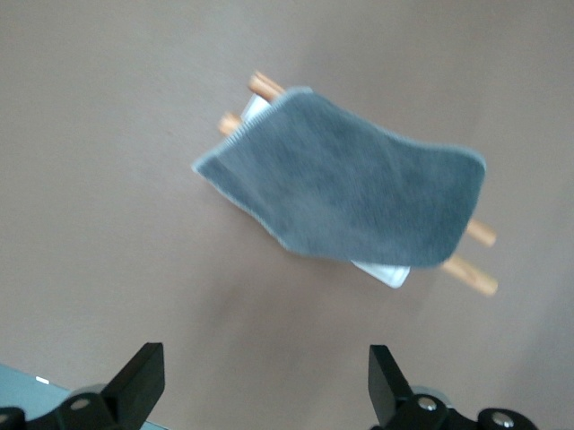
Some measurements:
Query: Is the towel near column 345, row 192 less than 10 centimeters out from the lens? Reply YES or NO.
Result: NO
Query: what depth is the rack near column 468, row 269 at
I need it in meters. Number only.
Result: 0.27
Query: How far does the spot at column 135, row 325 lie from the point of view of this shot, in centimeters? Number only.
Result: 35
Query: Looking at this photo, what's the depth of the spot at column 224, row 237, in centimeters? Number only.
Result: 36
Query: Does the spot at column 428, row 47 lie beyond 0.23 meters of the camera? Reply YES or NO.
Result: YES
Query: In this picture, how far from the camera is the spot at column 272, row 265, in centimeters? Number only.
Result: 37
